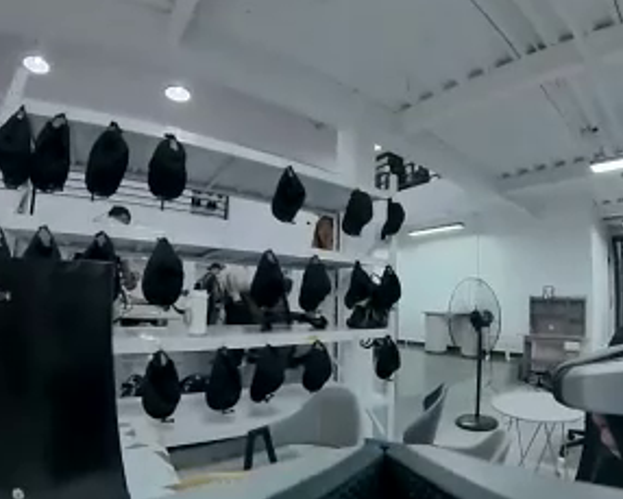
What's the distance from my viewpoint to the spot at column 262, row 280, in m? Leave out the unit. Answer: 1.444
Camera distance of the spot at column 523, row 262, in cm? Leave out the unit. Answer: 451.0
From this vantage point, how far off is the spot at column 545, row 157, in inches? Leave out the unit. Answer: 127.8
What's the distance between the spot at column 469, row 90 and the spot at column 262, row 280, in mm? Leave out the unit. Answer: 2118
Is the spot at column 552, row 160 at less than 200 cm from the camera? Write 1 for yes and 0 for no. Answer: 0
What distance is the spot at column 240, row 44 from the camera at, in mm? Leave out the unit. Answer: 2131
